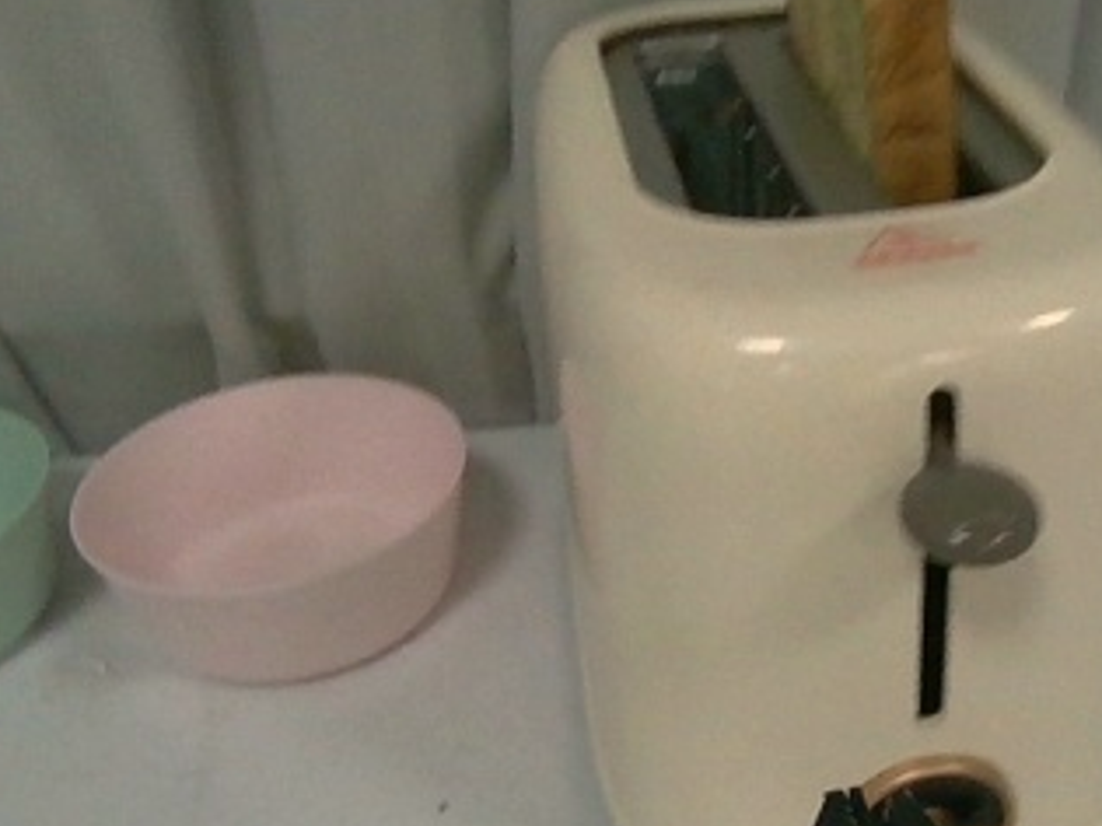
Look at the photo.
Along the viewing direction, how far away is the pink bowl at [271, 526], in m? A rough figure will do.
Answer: 0.47 m
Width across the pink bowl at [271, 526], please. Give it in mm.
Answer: 113 mm
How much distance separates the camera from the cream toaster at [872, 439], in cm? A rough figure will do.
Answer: 25 cm
